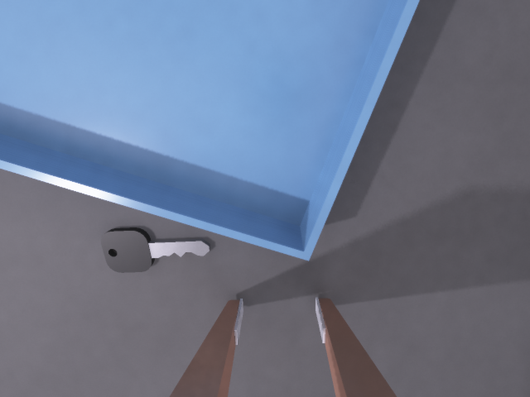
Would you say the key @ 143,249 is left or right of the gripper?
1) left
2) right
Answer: 1) left
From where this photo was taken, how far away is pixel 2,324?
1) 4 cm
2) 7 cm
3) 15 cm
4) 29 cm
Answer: 3) 15 cm
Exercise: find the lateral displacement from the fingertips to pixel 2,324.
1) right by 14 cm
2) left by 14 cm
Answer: 2) left by 14 cm
